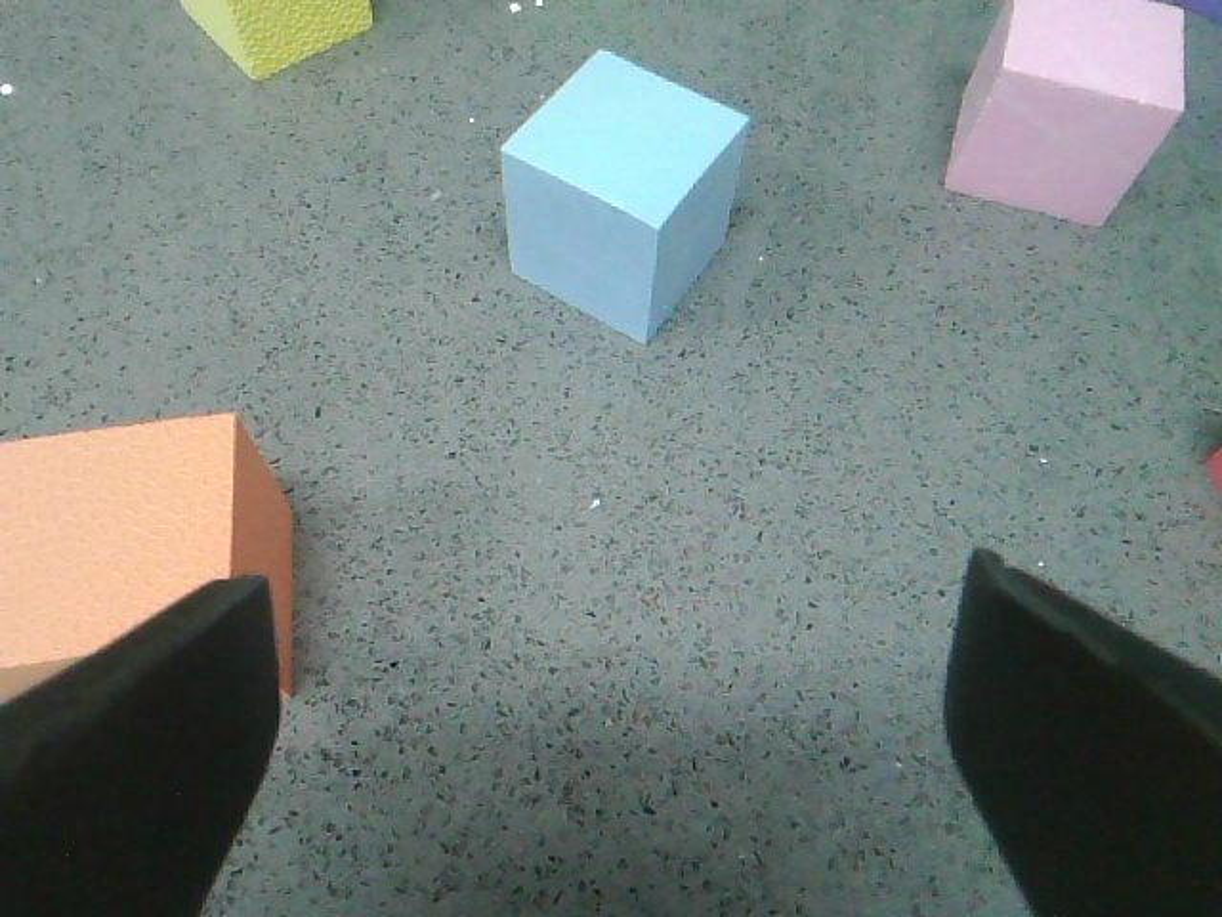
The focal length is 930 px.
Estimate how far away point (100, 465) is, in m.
0.234
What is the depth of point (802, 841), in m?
0.252
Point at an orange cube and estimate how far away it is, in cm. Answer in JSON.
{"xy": [121, 516], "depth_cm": 22.7}
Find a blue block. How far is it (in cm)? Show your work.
Position in the image: (621, 170)
Opposite edges: (557, 294), (673, 83)
Apparent span = sqrt((673 - 557)^2 + (294 - 83)^2) = 241 px
Physical span: about 8.2 cm
Distance = focal length * physical span / apparent span = 930 * 8.2 / 241 = 31.6 cm
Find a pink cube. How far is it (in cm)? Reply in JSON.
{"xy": [1075, 90], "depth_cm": 32.7}
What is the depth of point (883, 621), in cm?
28.4
